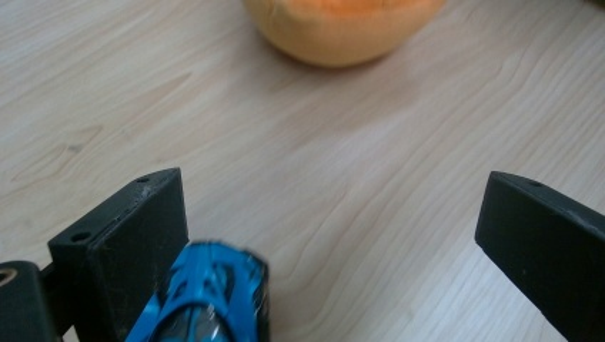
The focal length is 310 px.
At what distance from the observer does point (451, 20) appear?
9.99 inches

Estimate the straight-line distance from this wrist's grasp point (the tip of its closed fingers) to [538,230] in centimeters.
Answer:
6.2

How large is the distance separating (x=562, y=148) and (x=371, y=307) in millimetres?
164

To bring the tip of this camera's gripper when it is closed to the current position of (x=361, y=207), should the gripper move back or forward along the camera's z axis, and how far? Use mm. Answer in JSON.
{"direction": "forward", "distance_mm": 73}

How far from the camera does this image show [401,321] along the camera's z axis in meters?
0.160

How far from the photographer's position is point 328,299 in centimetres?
16.5

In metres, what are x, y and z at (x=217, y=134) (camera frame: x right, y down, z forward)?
(-0.058, -0.025, 0.210)

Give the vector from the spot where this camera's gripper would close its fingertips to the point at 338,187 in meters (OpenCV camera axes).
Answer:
(0.013, 0.002, 0.079)

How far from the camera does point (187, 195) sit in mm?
192

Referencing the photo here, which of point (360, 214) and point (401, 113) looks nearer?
point (360, 214)

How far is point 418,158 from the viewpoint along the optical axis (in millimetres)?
200

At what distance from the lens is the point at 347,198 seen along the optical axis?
7.43 inches

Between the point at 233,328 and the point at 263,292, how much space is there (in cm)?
2.1

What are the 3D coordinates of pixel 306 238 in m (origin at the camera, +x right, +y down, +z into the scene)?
(0.002, 0.039, 0.179)

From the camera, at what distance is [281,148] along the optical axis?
0.670 feet

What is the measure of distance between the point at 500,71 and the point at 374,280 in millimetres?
182

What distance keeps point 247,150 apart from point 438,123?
0.131 m

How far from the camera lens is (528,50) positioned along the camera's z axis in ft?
0.782

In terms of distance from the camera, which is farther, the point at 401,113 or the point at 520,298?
the point at 401,113

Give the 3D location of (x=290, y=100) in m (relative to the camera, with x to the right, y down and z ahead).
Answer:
(-0.009, -0.051, 0.221)

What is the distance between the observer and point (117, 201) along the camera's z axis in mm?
73

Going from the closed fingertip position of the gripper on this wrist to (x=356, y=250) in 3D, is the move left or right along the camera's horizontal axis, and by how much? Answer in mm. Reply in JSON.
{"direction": "right", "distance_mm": 21}

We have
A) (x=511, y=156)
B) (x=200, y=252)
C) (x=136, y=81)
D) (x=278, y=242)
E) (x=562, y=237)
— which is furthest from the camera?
(x=136, y=81)

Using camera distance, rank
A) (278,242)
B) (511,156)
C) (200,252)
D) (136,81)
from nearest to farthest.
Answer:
1. (200,252)
2. (278,242)
3. (511,156)
4. (136,81)

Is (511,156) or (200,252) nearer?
(200,252)

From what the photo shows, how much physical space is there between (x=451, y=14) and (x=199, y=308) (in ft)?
0.927
